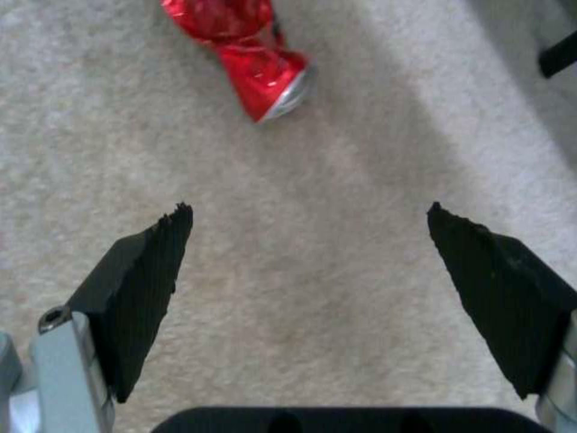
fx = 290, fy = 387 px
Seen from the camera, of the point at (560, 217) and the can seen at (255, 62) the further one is the point at (560, 217).
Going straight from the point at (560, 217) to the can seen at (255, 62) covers 361 mm.
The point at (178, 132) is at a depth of 197 mm.
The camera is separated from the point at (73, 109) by 178 mm.
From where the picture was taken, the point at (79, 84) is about 181 mm away.
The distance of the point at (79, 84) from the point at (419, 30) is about 294 mm.
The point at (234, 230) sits 200 mm from the camera.
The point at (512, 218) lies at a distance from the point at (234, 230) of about 282 mm.
